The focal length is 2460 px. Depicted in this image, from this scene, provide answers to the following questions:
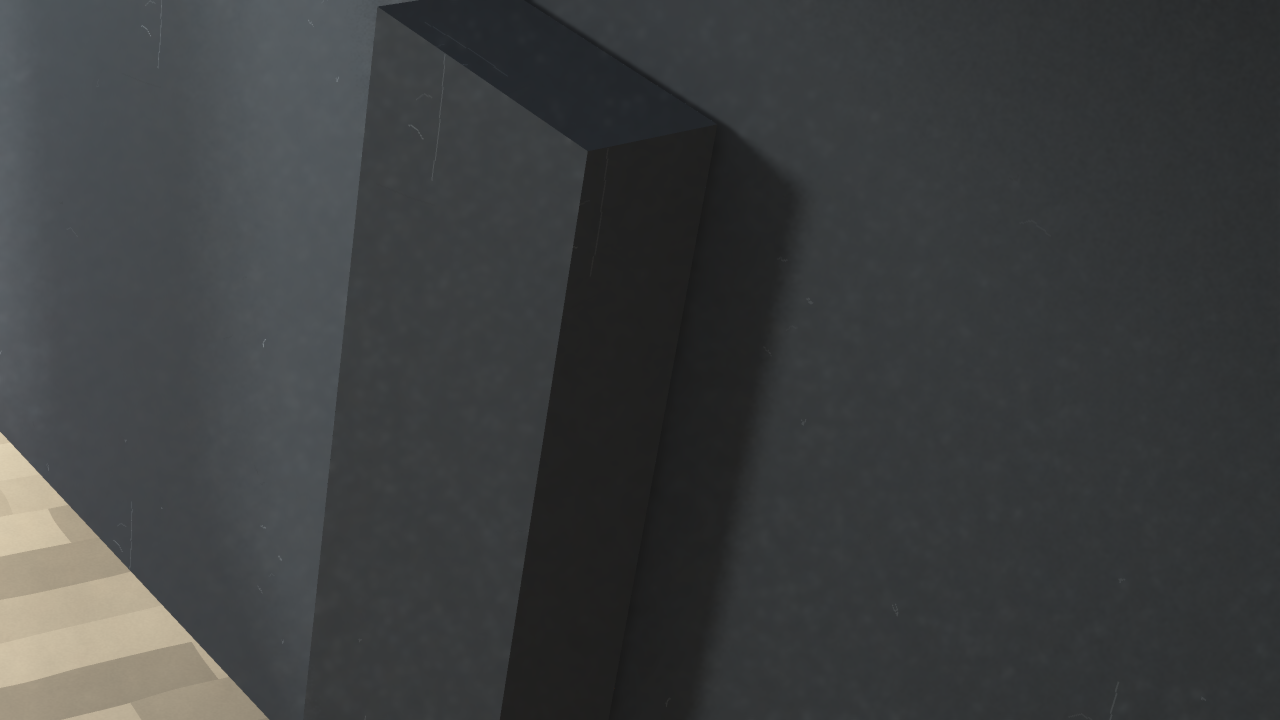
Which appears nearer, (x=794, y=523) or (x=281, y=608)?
(x=794, y=523)

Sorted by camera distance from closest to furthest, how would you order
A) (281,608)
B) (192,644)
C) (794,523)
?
(794,523) → (281,608) → (192,644)

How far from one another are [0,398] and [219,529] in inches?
4.14

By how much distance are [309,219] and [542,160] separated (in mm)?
118

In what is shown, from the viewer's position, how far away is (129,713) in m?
0.664

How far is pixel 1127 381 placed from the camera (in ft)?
1.051

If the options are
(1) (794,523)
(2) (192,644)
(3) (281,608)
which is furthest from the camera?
(2) (192,644)

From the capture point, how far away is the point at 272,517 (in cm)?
51.0

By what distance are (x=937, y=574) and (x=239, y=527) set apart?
0.688 ft

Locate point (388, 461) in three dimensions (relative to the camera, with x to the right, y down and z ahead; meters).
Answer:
(-0.043, 0.017, 0.418)

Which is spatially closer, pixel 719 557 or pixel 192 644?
pixel 719 557

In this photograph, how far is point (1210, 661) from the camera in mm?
320

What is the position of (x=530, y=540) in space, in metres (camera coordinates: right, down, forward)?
(-0.017, 0.029, 0.390)

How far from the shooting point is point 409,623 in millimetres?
424

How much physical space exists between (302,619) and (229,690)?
17.9cm

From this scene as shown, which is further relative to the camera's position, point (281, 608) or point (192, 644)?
point (192, 644)

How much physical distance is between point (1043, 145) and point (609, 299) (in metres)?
0.080

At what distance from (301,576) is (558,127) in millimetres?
174

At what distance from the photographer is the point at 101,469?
0.570m

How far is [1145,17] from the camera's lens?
12.02 inches

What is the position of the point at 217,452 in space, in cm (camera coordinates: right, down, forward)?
(-9.0, 2.0, 52.3)

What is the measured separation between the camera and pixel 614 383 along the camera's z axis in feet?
1.262

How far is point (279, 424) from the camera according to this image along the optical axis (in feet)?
1.638
